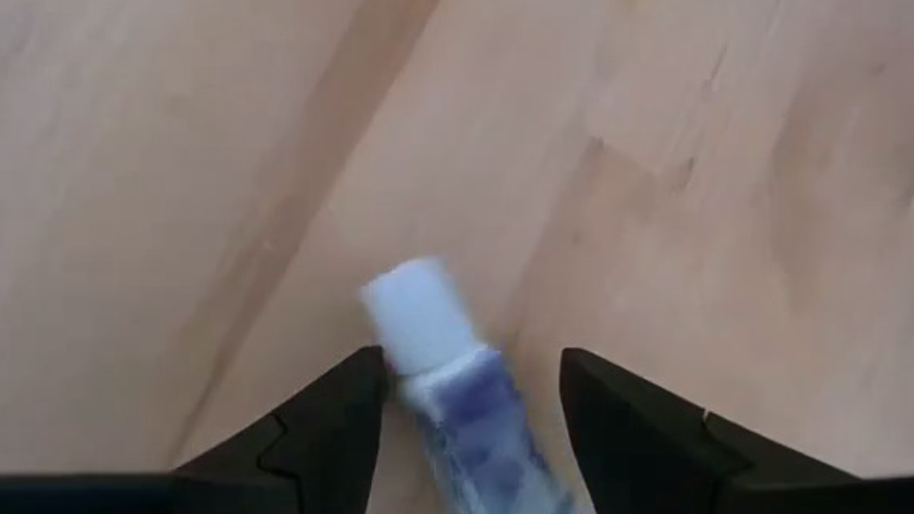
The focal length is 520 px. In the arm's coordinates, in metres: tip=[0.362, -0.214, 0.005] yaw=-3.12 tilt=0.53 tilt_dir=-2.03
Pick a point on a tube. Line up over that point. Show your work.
Tube: at (464, 425)
Going straight down, the gripper lands at: (475, 375)
Offset right in the picture ≈ -0.005 m
Offset up in the picture ≈ -0.009 m
Picture right, in the arm's axes = (cos(yaw), sin(yaw)) = (cos(-3.12), sin(-3.12)) = (-1.000, -0.022)
Picture up, in the arm's axes = (-sin(yaw), cos(yaw)) = (0.022, -1.000)
Move = offset right · picture right + offset up · picture up = -0.005 · (-1.000, -0.022) + (-0.009) · (0.022, -1.000) = (0.005, 0.009) m
Goal = tip + move = (0.362, -0.214) + (0.005, 0.009) = (0.367, -0.205) m
Length of the move = √(0.005² + 0.009²) = 0.010 m
Lined up already (within 0.02 m)? 0.010 < 0.02, so yes
